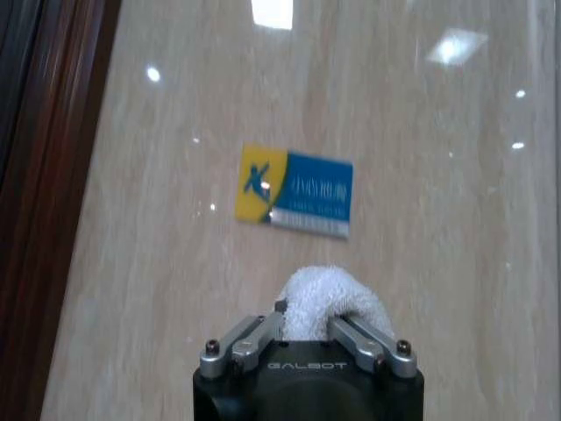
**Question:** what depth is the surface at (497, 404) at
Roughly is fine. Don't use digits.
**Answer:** eleven inches

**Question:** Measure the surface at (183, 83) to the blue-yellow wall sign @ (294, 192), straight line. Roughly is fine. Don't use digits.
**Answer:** six inches

